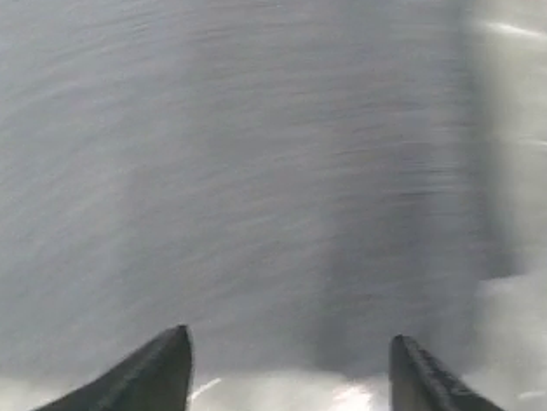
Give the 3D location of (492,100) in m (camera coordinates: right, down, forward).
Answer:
(0.075, -0.036, 0.235)

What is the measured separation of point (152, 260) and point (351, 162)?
8.7 centimetres

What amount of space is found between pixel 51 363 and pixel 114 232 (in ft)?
0.203

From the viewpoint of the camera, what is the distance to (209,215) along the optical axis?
264 millimetres

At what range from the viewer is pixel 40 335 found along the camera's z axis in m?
0.285

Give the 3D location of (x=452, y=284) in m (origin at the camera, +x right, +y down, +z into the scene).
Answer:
(0.063, 0.028, 0.237)

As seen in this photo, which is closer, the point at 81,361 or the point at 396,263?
the point at 396,263

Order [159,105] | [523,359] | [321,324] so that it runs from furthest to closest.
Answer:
[159,105] → [321,324] → [523,359]

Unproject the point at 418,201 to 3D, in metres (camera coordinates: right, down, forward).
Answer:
(0.052, -0.001, 0.241)

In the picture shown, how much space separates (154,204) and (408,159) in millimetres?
100

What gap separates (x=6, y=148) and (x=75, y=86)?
0.135 feet

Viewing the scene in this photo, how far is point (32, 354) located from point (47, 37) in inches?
5.09

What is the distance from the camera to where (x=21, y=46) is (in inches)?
11.35

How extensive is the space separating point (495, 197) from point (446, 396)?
144 mm

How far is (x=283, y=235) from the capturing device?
25.5 cm

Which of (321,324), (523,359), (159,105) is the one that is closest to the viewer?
(523,359)

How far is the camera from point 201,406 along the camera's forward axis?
0.864 ft

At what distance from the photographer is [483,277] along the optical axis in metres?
0.234

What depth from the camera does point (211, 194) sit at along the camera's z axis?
0.264 meters

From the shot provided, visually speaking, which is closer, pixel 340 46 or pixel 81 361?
pixel 340 46

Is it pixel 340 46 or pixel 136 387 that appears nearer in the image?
pixel 136 387

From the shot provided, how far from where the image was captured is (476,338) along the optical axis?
0.234 metres

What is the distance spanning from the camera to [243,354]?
259mm
